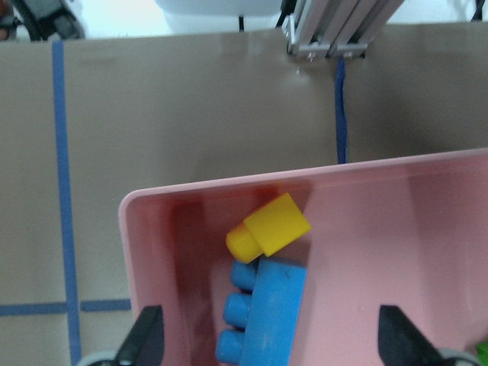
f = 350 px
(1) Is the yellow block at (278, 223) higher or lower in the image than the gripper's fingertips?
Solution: higher
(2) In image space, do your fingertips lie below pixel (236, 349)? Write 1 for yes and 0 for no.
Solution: 0
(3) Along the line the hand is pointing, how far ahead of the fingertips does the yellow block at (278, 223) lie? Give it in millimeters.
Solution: 91
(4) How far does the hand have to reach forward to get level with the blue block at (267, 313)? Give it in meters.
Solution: 0.109
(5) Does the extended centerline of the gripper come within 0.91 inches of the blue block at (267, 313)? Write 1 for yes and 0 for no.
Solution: 0
